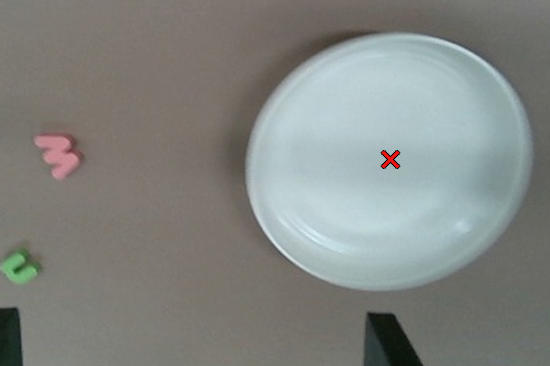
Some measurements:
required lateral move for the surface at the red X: right
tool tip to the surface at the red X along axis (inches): 10.6
